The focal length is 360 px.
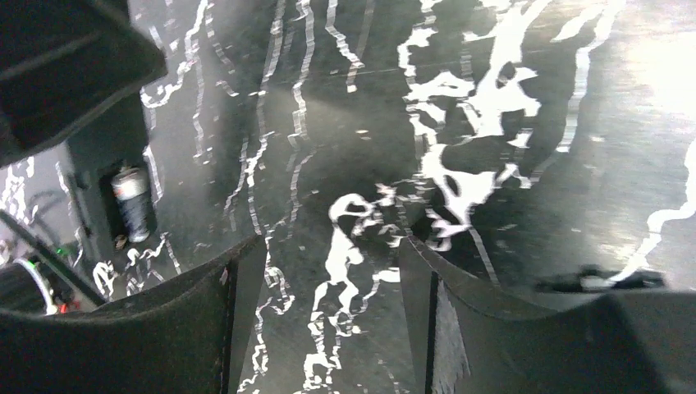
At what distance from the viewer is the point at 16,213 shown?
360 mm

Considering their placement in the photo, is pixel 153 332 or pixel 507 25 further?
pixel 507 25

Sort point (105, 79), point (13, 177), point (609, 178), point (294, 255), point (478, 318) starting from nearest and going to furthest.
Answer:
point (478, 318) → point (609, 178) → point (105, 79) → point (294, 255) → point (13, 177)

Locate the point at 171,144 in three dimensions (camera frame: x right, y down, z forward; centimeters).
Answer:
(-10.5, -3.3, 21.0)

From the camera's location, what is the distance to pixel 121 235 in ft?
0.59

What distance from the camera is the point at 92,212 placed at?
160 mm

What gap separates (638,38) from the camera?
99 mm

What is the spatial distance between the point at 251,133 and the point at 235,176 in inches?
1.12

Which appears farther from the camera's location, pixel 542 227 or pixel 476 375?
pixel 542 227

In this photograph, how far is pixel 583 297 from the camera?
127 mm

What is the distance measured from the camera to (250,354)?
0.783 ft

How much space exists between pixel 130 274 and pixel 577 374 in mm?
320

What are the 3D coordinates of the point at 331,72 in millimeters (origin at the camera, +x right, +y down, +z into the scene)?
(-7, -53, 147)

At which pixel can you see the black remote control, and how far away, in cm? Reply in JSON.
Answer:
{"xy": [599, 280], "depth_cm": 12.3}

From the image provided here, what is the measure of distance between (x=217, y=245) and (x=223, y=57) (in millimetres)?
110

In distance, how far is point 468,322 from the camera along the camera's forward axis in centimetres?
6.7

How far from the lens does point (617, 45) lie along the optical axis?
0.10 meters

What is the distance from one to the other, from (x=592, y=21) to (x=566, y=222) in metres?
0.06
